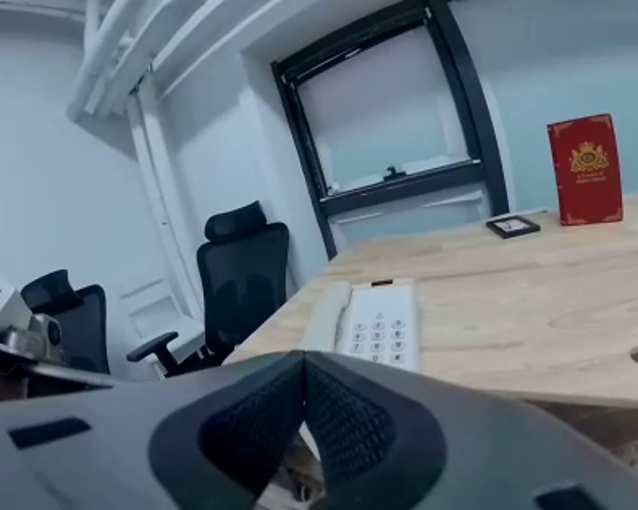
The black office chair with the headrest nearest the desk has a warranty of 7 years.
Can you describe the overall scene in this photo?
The view looks over a gripper at a light wooden desk in an office with pale walls. A white telephone, a small black-framed item and an upright red object with a gold emblem are on the desk. Black office chairs stand to the left, and a dark-framed window is in the wall behind.
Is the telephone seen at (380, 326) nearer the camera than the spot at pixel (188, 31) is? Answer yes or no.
Yes
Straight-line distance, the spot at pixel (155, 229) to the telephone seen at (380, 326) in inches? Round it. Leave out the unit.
69
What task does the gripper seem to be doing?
Probably approaching the desk telephone
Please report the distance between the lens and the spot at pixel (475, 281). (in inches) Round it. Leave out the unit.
18
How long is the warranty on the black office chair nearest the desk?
The chair's warranty is 7 years.
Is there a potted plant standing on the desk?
No, there is no potted plant on the desk.
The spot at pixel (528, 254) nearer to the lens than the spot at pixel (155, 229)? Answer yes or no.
Yes
